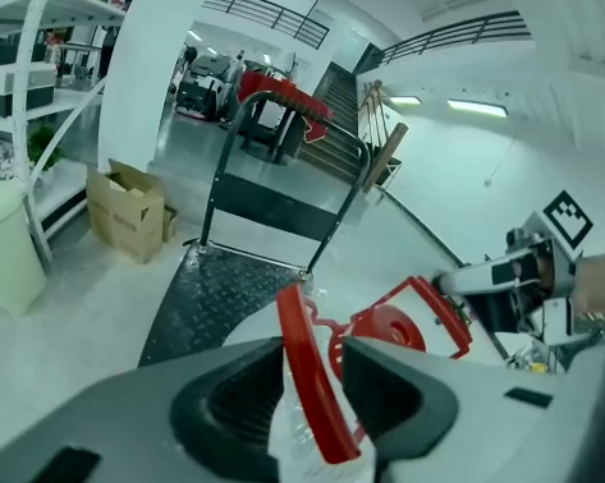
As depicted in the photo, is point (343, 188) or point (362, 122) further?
point (362, 122)

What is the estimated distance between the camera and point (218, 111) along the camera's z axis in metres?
2.629

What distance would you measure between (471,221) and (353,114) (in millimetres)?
3376

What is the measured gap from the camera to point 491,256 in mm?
1908

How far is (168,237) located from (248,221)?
0.537 m

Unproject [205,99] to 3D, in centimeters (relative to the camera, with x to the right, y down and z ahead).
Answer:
(-138.3, -198.7, 220.9)

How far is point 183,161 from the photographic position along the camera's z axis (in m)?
1.159

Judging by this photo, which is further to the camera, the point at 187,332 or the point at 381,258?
the point at 381,258

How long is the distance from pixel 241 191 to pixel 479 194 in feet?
11.010

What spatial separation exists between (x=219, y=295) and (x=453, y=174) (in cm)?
385.7

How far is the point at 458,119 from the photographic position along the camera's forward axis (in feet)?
8.891

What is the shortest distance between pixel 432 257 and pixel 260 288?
2.275 m

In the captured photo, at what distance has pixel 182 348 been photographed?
48.0cm

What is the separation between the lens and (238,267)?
2.648ft

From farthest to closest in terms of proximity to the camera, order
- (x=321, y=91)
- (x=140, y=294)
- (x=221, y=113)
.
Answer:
1. (x=221, y=113)
2. (x=321, y=91)
3. (x=140, y=294)

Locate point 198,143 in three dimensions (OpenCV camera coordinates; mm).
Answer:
(-961, -899, 1571)

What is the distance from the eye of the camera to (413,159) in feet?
12.120

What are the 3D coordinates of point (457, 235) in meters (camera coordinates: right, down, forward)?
(2.408, -0.098, 2.484)

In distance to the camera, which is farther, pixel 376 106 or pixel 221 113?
pixel 376 106

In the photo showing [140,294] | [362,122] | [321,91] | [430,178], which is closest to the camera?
[140,294]

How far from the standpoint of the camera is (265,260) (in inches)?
35.73

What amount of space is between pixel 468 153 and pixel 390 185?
189.0 centimetres

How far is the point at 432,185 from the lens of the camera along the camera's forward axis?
10.236 feet
